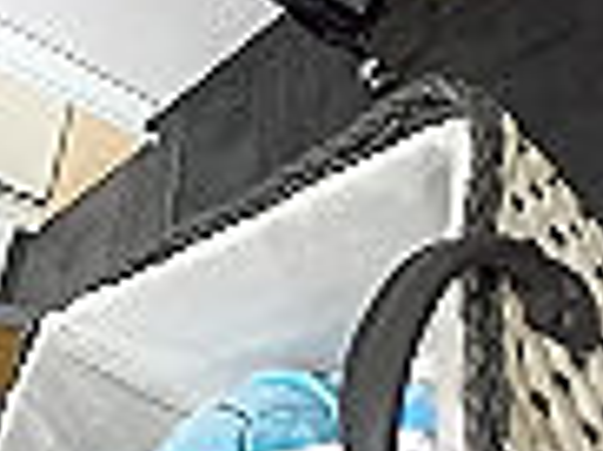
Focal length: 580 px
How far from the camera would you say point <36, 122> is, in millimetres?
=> 3230 mm
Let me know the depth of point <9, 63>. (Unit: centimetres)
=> 198.6 cm
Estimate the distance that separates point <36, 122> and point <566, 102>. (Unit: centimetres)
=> 294.6 cm
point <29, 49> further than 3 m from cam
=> no
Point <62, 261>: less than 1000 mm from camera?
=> no
